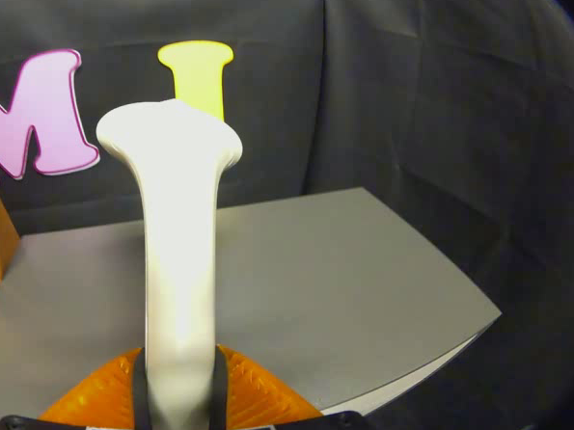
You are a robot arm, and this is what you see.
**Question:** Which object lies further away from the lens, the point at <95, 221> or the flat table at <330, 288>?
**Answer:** The point at <95, 221> is the more distant one.

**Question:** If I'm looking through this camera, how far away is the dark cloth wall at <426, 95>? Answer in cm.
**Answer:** Looks like 63.2 centimeters.

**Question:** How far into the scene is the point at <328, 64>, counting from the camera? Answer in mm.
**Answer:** Close to 741 millimeters.

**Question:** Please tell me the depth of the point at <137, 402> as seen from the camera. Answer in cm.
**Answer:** 7.8 centimeters from the camera.

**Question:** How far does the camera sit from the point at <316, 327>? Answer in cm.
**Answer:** Maybe 27.3 centimeters.

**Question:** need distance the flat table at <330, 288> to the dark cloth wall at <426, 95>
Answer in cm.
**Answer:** I'd say 57.8 centimeters.

